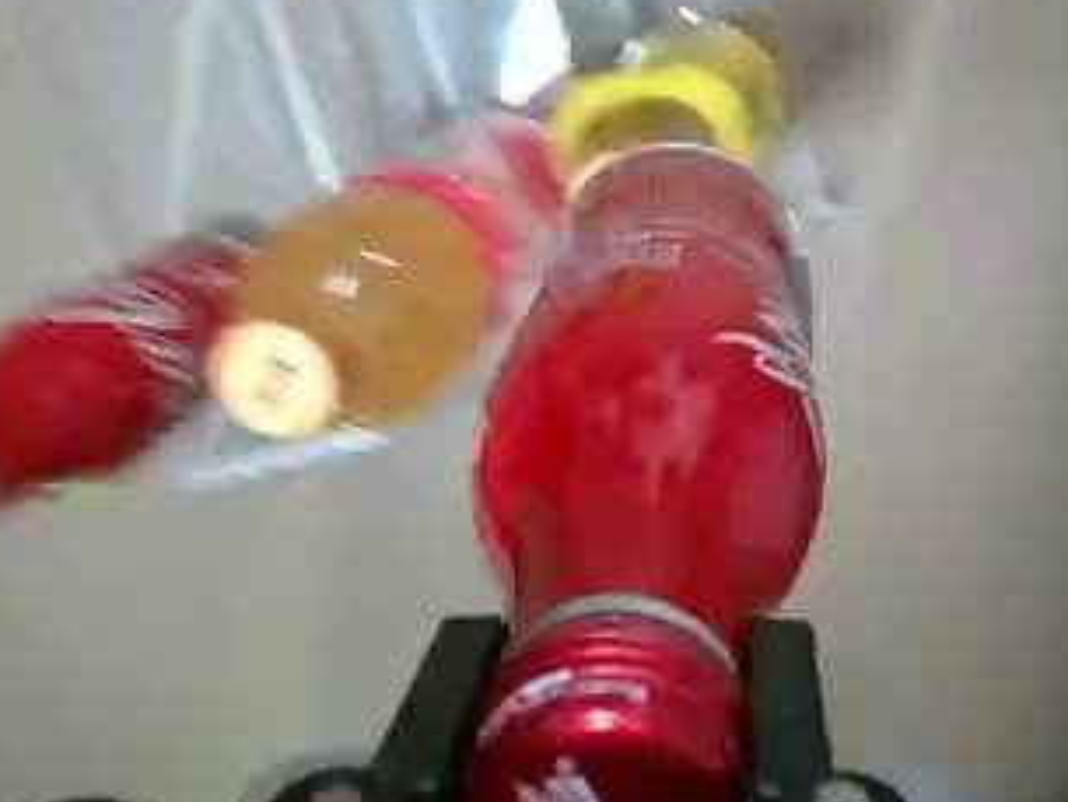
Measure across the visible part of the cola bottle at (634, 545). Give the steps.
Actual size: about 4.3 cm
Edge pixels: (482, 541), (807, 551)
Size in pixels = sqrt((807 - 482)^2 + (551 - 541)^2) = 325 px
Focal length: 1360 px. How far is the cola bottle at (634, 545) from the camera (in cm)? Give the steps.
Distance from the camera = focal length * actual size / size in pixels = 1360 * 4.3 / 325 = 18.0 cm
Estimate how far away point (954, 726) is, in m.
0.649
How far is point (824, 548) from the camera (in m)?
0.634
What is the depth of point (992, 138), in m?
0.578
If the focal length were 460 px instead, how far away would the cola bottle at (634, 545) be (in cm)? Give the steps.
Distance from the camera = focal length * actual size / size in pixels = 460 * 4.3 / 325 = 6.1 cm
